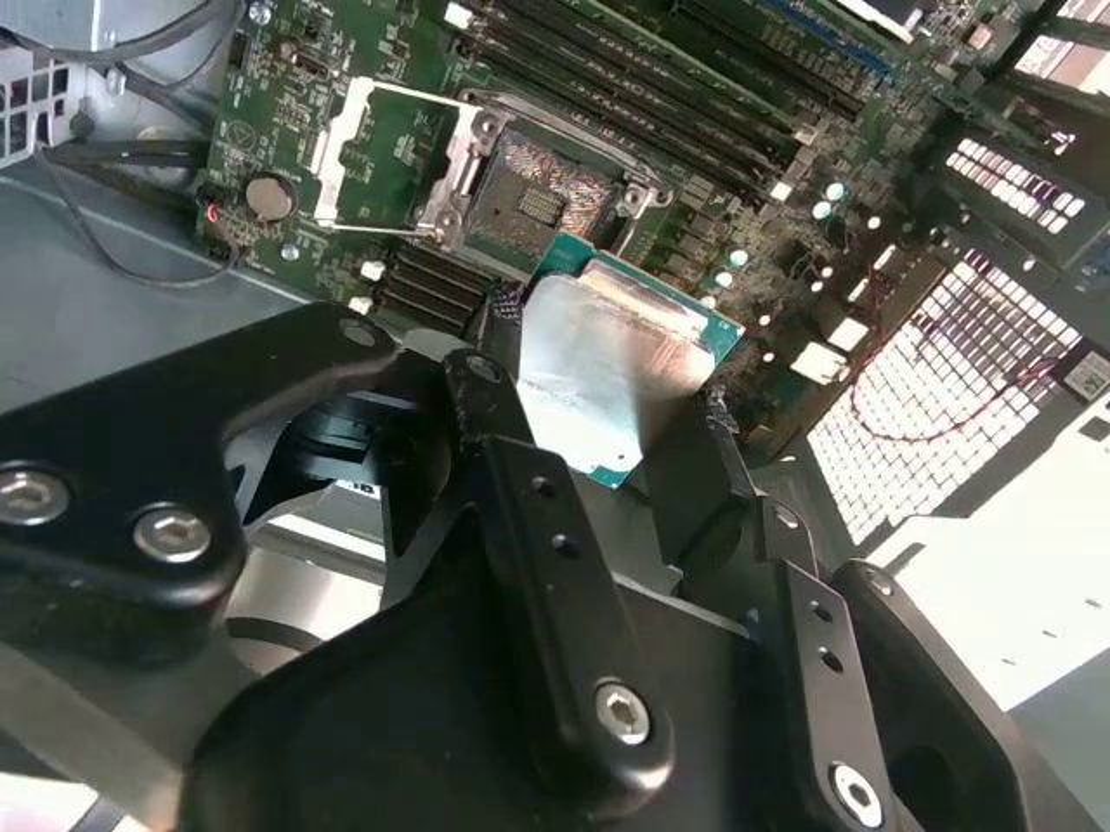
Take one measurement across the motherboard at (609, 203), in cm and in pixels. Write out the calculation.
True span: about 31.4 cm
Endpoints: (202, 203), (906, 203)
Apparent span = 906 - 202 = 704 px
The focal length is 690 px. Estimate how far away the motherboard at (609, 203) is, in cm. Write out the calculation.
Depth = focal length * true span / apparent span = 690 * 31.4 / 704 = 30.8 cm
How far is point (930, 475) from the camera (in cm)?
25.8
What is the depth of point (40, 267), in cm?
27.6
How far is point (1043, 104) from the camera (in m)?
0.232
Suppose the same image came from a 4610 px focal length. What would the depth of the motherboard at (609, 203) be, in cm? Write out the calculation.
Depth = focal length * true span / apparent span = 4610 * 31.4 / 704 = 205.6 cm
